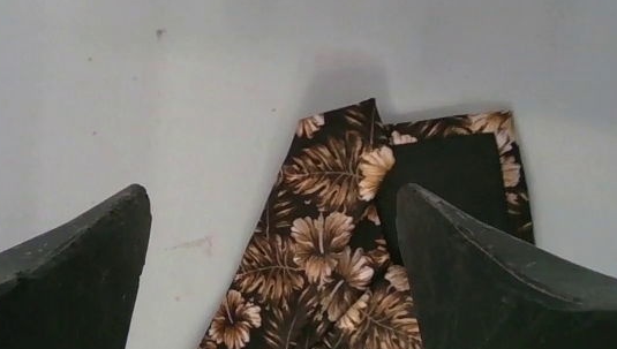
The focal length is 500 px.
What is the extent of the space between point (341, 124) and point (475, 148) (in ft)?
0.16

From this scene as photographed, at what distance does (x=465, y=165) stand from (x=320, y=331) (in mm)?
85

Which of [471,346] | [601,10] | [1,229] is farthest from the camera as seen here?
[1,229]

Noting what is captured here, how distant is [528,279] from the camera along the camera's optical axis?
3.21 inches

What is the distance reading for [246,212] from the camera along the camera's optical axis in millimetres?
206

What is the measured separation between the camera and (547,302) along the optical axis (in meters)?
0.07

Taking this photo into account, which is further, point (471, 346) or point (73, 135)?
point (73, 135)

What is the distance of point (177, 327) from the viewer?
0.716ft

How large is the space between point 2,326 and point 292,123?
0.462 ft

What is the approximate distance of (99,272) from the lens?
10.7 cm

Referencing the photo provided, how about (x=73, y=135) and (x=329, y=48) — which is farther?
(x=73, y=135)

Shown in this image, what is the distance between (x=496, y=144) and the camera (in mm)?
180

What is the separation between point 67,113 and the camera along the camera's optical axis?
0.713ft

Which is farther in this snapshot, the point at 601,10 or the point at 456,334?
the point at 601,10

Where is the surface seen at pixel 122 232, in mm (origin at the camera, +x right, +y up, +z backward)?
(-47, -14, -122)

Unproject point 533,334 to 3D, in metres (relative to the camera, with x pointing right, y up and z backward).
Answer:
(0.032, -0.023, -0.075)

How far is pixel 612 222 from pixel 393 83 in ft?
0.29

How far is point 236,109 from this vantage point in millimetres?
202

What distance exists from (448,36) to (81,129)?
161mm

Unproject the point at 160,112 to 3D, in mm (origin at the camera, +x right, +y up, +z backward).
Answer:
(-64, 27, -209)

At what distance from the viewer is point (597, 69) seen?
0.576ft

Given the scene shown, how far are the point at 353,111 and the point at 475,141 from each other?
0.04 m

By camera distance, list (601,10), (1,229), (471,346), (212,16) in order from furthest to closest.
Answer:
(1,229)
(212,16)
(601,10)
(471,346)
